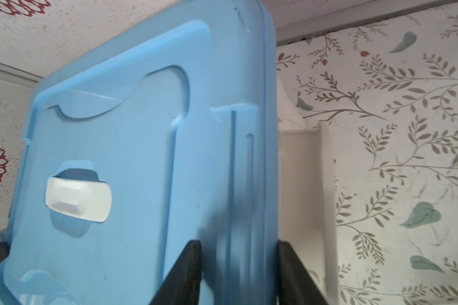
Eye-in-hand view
### Which way is the lid at (148, 169) from the fingertips, left or right, and how far?
Left: 53 mm.

### By how much should the gripper move forward to bring its tips level with the lid at (148, 169)?
About 45 mm.

